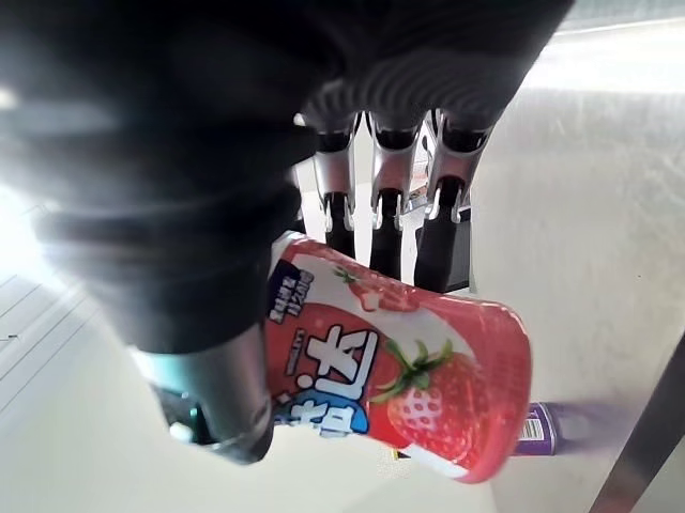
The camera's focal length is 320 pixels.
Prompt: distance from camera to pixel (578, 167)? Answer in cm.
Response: around 29.5 cm

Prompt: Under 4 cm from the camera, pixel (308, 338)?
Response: no

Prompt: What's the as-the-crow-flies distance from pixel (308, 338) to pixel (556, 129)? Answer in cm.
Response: around 35.3 cm

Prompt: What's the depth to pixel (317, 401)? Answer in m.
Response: around 0.094 m

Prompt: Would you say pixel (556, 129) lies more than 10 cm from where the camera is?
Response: yes

